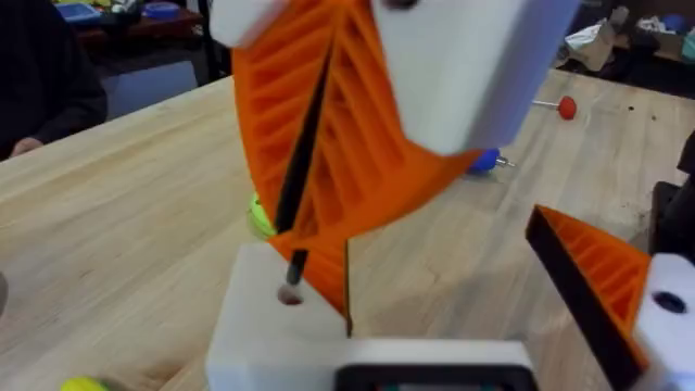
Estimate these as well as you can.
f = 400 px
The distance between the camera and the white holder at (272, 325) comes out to 4 inches.
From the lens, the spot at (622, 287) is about 5 inches away.
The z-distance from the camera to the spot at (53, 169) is 19 inches.
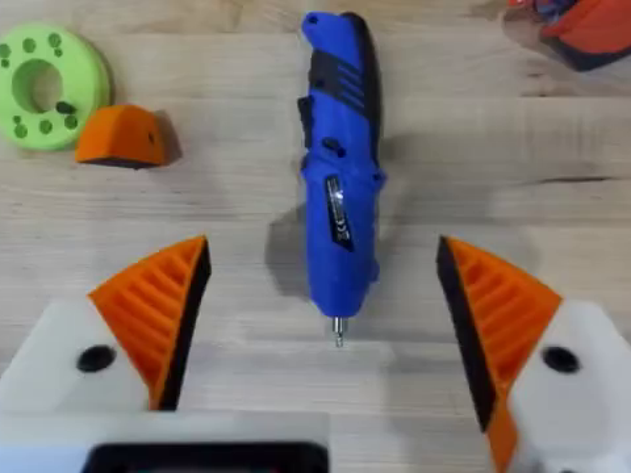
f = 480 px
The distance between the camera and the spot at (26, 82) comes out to 14 inches.
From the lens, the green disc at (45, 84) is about 14 inches away.
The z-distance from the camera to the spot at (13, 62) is 13 inches.
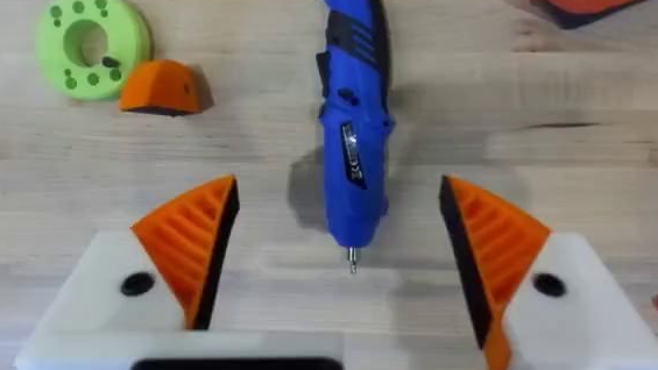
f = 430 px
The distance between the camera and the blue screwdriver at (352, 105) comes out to 12 inches.
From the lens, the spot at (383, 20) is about 12 inches away.
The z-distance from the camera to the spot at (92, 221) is 15 inches.
